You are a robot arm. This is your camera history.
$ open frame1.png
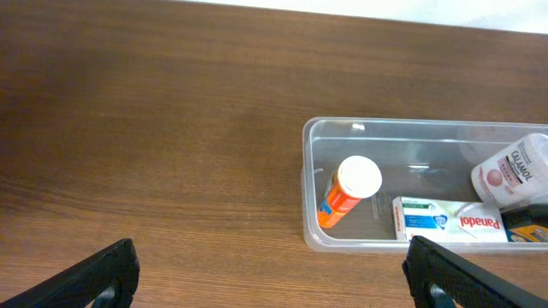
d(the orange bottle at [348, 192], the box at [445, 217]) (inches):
7.3
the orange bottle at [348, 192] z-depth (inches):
8.6
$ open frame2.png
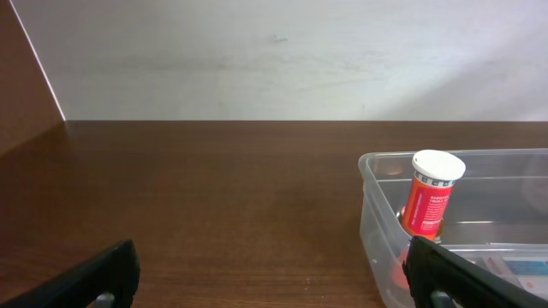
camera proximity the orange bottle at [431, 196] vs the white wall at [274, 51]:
orange bottle
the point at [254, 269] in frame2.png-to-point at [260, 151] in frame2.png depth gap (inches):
8.8
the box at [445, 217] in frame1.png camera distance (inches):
12.8
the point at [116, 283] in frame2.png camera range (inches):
3.2
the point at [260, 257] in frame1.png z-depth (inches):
12.7
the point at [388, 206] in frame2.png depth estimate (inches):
8.8
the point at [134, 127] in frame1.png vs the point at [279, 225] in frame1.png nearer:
point at [279, 225] in frame1.png
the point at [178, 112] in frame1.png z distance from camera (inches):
16.2
